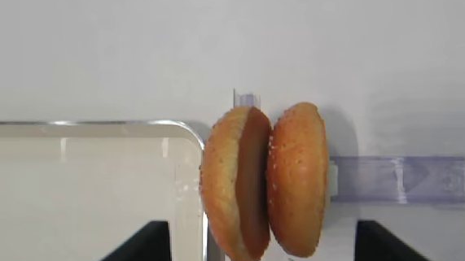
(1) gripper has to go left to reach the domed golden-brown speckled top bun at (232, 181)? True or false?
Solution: true
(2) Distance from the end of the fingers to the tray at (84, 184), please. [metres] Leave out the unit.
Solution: 0.252
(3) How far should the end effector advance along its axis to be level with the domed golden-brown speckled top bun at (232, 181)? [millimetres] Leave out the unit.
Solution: 76
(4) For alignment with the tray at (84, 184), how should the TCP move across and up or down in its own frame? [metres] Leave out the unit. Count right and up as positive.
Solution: -0.145, -0.067
